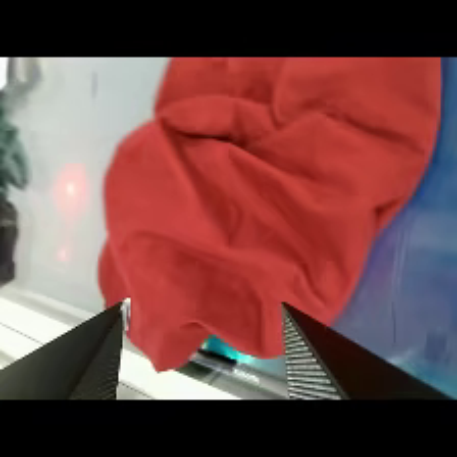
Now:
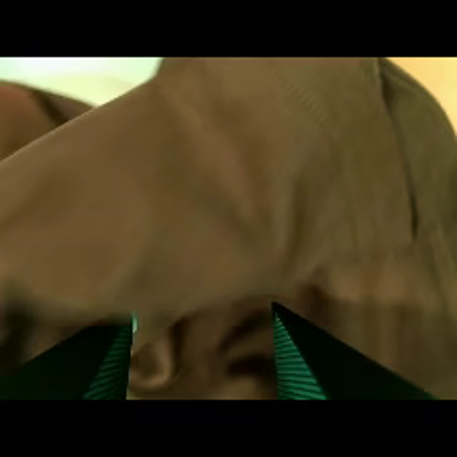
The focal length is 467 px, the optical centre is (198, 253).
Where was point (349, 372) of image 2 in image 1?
on the gripper
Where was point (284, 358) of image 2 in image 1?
on the gripper
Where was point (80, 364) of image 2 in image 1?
on the gripper
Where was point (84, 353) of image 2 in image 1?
on the gripper
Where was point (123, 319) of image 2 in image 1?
on the gripper
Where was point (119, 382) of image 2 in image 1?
on the gripper
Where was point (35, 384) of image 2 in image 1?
on the gripper
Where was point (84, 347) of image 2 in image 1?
on the gripper
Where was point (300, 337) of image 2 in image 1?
on the gripper
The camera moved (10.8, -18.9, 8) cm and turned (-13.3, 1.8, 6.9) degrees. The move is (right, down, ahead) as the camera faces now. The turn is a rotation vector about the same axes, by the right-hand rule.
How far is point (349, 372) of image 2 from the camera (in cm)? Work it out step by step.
Same point in image 1: it moves with the camera, so can't triangulate
Estimated depth ≈ 11.2 cm
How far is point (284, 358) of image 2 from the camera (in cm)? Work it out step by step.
Same point in image 1: it moves with the camera, so can't triangulate
Estimated depth ≈ 14.7 cm
